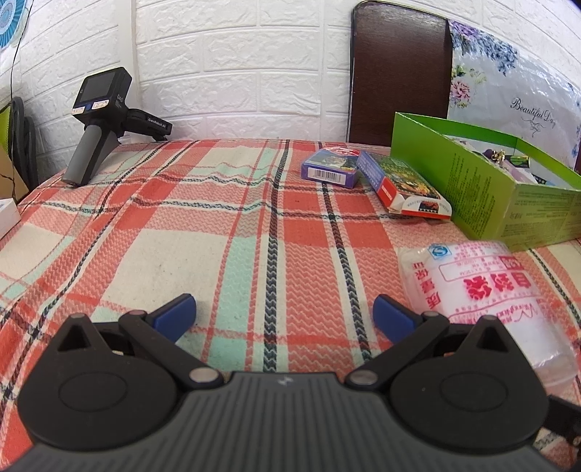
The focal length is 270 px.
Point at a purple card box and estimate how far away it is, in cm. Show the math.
Position in the image: (330, 168)
Edges: (305, 159), (358, 171)
Span in pixels = sqrt((358 - 305)^2 + (171 - 159)^2) = 54 px
True span: about 5.8 cm
Depth = focal length * true span / span in pixels = 270 * 5.8 / 54 = 29.0 cm
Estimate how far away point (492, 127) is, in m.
0.366
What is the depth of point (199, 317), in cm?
14.0
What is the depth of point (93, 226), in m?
0.210
